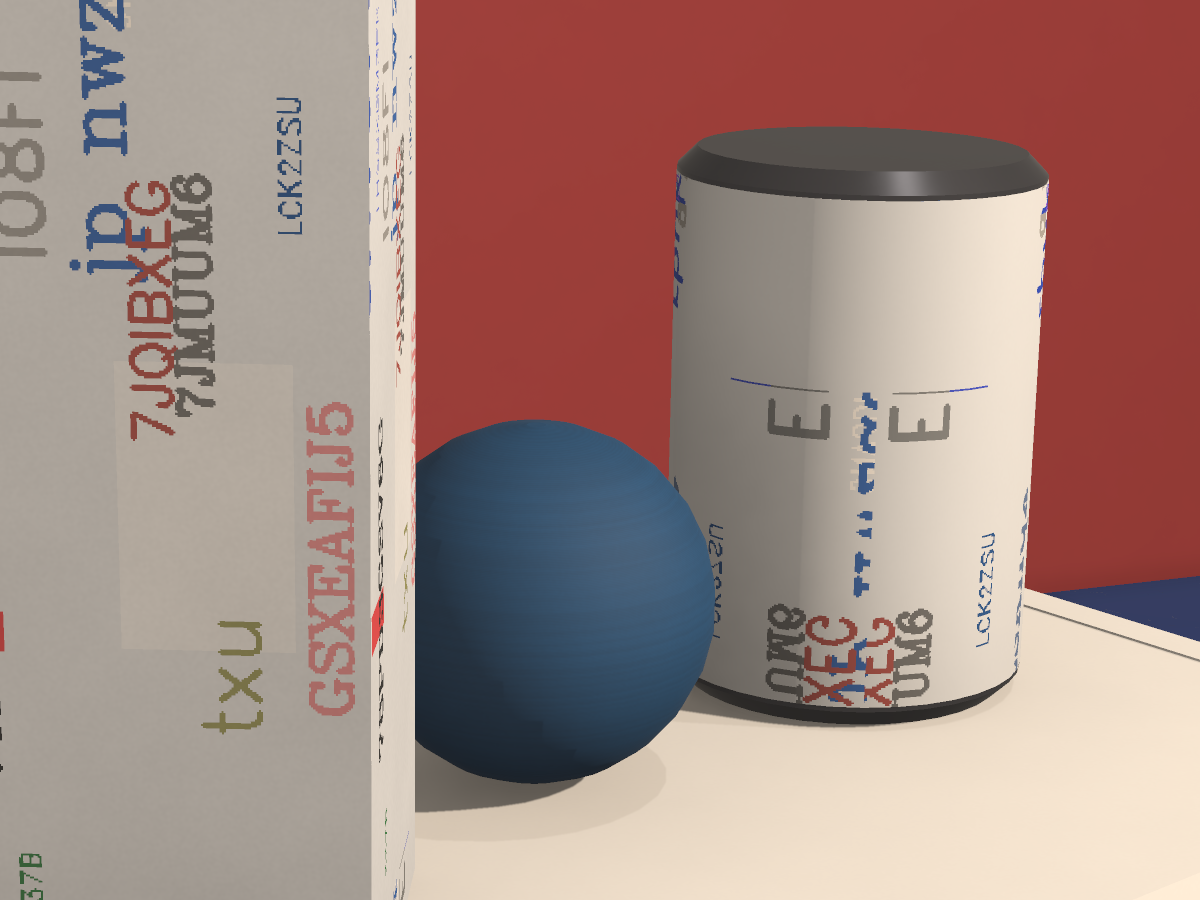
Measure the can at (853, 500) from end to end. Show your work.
True size ≈ 12.4 cm
Endpoints: (848, 723), (863, 127)
Size in the image = √((863 - 848)² + (723 - 127)²) = 596 px
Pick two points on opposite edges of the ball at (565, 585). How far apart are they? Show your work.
True size ≈ 6.4 cm
Endpoints: (565, 422), (565, 780)
Size in the image = 780 - 422 = 358 px
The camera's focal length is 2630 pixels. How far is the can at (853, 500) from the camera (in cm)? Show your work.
Distance = focal length × true size / size in the image = 2630 × 12.4 / 596 = 54.7 cm
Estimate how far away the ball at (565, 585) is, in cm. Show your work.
Distance = focal length × true size / size in the image = 2630 × 6.4 / 358 = 47.0 cm
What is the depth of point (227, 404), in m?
0.358
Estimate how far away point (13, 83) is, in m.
0.348
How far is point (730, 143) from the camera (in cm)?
52.7
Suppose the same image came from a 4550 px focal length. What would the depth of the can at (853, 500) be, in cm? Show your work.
Distance = focal length × true size / size in the image = 4550 × 12.4 / 596 = 94.7 cm
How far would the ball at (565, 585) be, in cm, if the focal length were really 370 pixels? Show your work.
Distance = focal length × true size / size in the image = 370 × 6.4 / 358 = 6.6 cm
